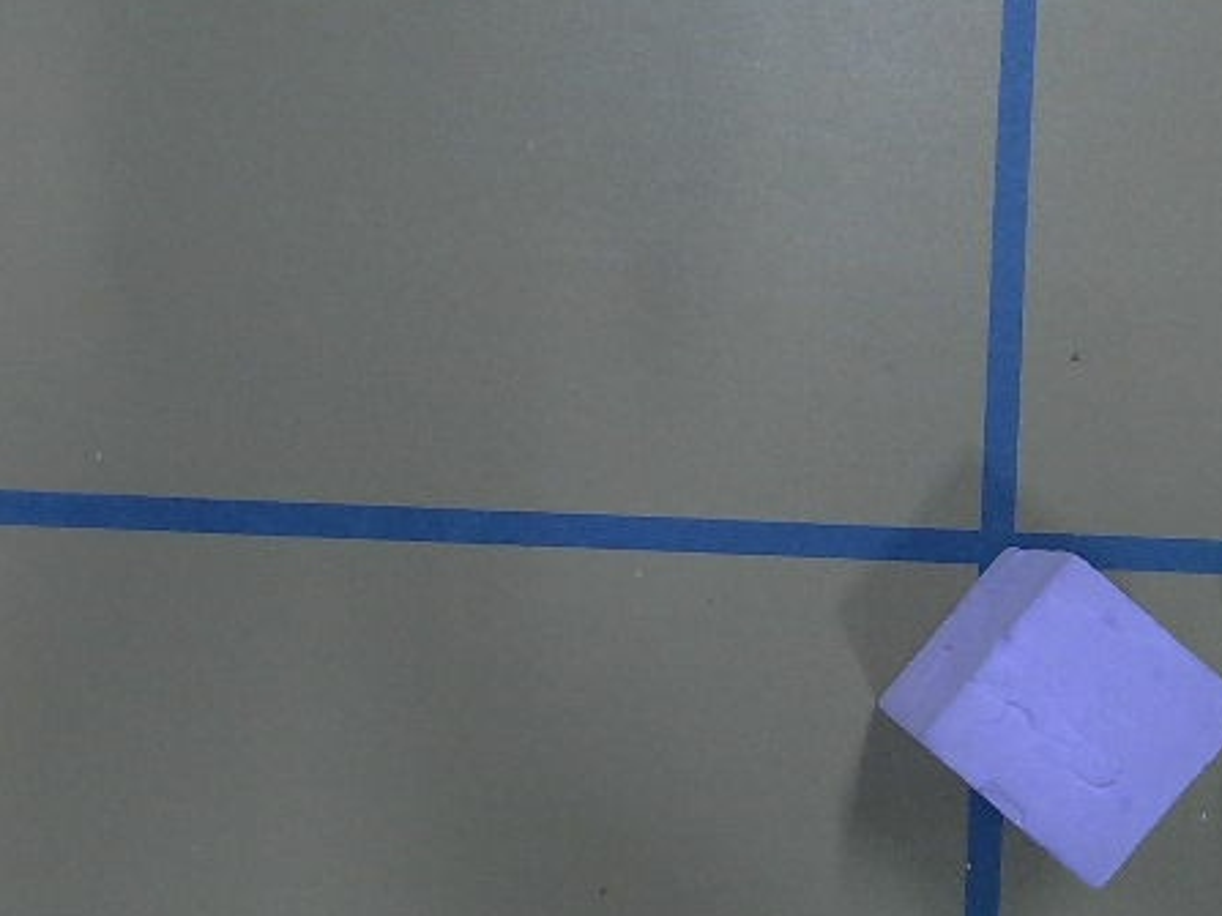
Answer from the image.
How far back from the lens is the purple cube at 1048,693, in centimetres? Depth: 30.9 centimetres.
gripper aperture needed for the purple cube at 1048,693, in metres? Somewhere near 0.074 metres.
